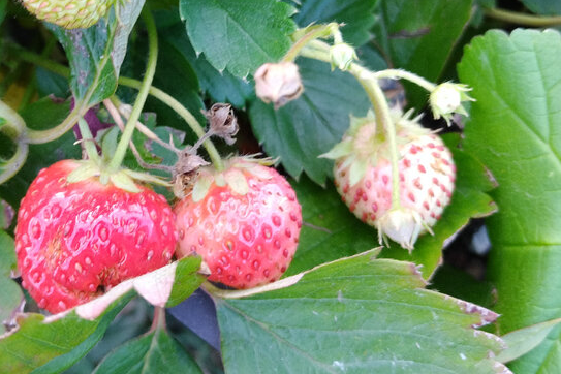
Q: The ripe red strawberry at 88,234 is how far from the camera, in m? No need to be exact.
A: approximately 0.22 m
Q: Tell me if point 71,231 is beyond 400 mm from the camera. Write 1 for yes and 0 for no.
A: 0
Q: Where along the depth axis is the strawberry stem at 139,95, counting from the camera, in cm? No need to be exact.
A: approximately 22 cm
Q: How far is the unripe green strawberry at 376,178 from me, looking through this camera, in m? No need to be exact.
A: approximately 0.24 m
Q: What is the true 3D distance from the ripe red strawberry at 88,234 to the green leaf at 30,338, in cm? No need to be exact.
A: approximately 2 cm
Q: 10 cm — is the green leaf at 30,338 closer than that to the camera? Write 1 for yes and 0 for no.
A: 0
